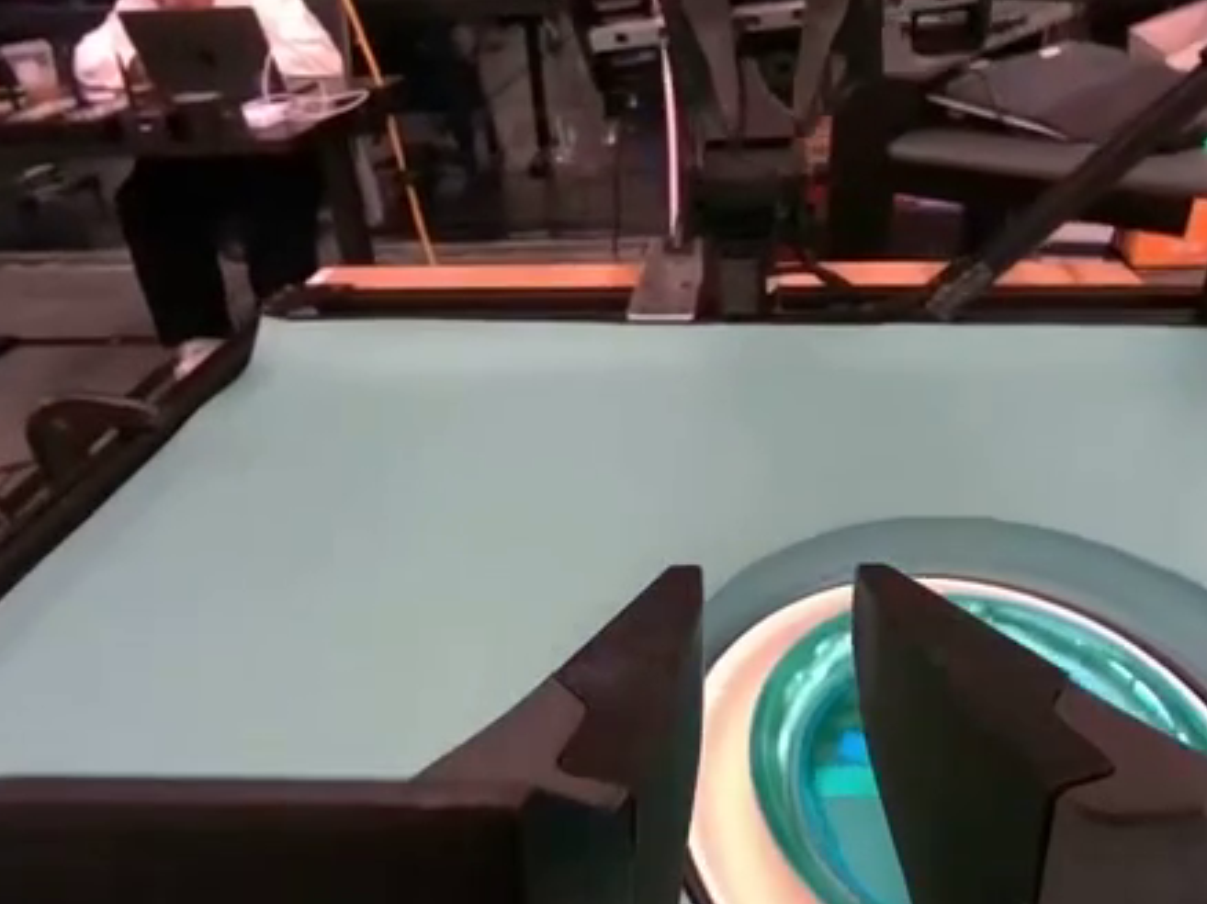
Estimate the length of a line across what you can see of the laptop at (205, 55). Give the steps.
Physical size: about 30.1 cm
Endpoints: (139, 55), (268, 55)
Size in the image = 268 - 139 = 129 px
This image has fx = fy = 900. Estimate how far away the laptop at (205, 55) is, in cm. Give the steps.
Depth = focal length * physical size / size in the image = 900 * 30.1 / 129 = 210.0 cm
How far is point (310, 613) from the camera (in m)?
0.439
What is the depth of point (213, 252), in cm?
241.8
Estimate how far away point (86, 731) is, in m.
0.379
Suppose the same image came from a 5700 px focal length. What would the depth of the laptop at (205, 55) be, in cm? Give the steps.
Depth = focal length * physical size / size in the image = 5700 * 30.1 / 129 = 1330.0 cm
